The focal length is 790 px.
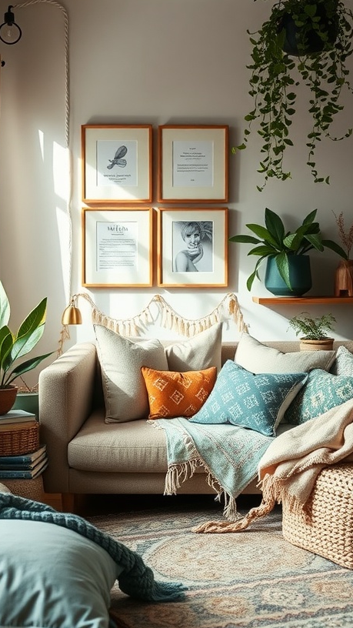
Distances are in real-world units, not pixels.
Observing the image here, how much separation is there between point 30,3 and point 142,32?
61 centimetres

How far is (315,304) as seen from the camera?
14.3 ft

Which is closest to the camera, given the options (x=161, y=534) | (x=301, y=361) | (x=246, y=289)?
(x=161, y=534)

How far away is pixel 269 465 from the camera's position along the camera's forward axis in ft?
9.59

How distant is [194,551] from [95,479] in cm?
58

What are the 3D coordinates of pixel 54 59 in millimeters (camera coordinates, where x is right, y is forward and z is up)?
(-657, 4263, 1365)

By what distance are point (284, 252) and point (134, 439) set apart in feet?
4.64

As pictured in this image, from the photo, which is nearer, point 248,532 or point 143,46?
point 248,532

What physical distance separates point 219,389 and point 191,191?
1.22m

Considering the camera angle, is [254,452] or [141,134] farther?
[141,134]

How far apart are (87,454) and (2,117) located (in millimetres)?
2024

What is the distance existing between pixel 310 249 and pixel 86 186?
1.26 meters

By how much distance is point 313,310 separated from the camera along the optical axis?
14.3 feet

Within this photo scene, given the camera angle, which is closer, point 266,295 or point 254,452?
point 254,452

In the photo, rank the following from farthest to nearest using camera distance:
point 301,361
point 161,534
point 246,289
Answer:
1. point 246,289
2. point 301,361
3. point 161,534

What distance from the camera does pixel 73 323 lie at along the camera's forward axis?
405cm

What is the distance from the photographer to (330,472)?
2.78 m

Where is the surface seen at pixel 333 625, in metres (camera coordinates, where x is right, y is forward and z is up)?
(0.45, 2.27, -0.90)

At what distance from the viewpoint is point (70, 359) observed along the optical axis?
3.57 m

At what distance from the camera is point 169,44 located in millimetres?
4272

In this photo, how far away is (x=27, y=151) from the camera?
429 cm

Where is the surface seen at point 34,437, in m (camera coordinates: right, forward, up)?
(-0.58, 3.21, -0.50)

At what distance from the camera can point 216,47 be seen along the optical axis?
4272 millimetres
